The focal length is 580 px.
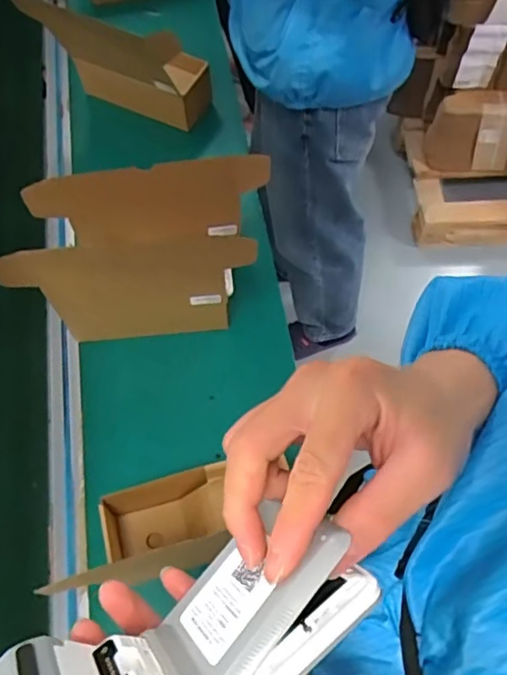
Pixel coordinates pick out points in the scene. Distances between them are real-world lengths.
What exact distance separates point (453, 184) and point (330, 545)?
1979mm

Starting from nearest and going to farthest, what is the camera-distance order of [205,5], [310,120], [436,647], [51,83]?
[436,647] < [310,120] < [51,83] < [205,5]

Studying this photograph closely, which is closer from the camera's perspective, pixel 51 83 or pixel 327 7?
pixel 327 7

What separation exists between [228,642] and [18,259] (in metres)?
0.503

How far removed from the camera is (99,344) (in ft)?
2.721

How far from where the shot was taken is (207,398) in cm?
79.1

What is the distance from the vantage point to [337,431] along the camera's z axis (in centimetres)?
26.6

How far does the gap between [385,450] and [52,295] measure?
20.80 inches

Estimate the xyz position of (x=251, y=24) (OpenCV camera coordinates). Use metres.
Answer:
(-0.003, -0.462, 0.887)

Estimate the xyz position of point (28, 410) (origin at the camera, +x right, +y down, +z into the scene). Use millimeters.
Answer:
(-323, 105, 832)

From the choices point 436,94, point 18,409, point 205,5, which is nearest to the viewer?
point 18,409

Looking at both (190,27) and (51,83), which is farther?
(190,27)

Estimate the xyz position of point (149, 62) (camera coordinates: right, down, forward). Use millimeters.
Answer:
(-162, -428, 932)

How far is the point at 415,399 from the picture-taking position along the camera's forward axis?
0.940 ft

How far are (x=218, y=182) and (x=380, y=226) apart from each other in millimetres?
1254

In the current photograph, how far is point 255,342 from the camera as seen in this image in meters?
0.843

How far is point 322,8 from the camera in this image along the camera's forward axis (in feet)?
2.638

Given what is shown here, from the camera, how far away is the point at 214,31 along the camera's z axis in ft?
4.229

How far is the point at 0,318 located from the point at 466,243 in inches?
60.76

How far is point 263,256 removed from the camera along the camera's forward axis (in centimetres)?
91.9

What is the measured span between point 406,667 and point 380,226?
162.4cm

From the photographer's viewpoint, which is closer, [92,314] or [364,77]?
[92,314]

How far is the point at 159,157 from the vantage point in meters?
1.093
